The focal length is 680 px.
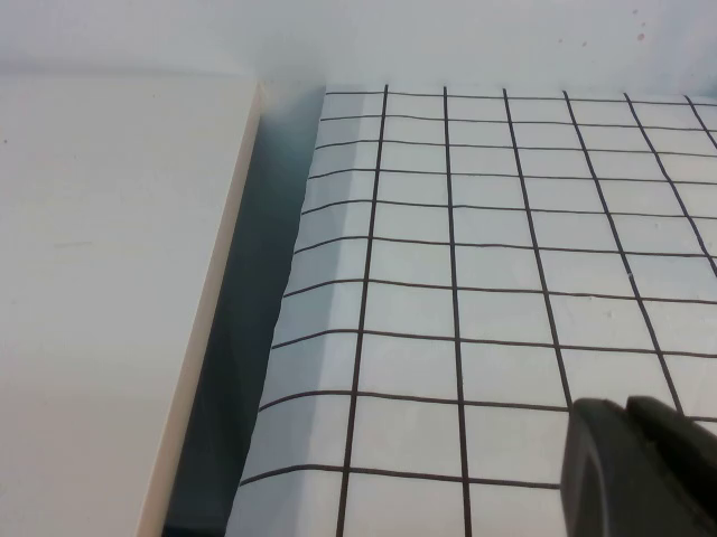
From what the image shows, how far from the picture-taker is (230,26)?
558 millimetres

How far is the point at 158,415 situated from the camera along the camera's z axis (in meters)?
0.32

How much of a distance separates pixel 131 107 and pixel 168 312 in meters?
0.25

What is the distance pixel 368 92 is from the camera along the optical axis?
1.938 ft

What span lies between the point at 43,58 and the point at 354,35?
0.26 metres

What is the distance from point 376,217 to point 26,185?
0.23 m

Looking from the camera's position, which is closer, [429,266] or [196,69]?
[429,266]

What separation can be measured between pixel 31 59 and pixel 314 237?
323 mm

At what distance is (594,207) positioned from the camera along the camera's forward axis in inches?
18.68

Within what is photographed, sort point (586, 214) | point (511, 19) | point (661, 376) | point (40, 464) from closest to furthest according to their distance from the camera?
1. point (40, 464)
2. point (661, 376)
3. point (586, 214)
4. point (511, 19)

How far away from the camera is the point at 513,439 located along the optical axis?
0.33 metres

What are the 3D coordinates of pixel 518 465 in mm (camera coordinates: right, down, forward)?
(73, 89, 319)

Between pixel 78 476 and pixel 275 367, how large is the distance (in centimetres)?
11.2

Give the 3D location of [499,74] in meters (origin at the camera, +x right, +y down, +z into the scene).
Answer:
(0.119, -0.174, 0.591)

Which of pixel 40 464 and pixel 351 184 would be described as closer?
pixel 40 464

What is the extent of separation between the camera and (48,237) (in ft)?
1.37

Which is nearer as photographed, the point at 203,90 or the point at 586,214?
the point at 586,214

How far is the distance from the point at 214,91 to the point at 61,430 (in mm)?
345

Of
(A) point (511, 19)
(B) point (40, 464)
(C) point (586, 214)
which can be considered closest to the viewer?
(B) point (40, 464)

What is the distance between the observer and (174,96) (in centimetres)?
56.3

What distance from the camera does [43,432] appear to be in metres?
0.31

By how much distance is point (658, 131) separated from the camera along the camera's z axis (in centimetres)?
55.8

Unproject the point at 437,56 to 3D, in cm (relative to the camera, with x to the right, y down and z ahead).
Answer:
(6.4, -18.5, 57.8)
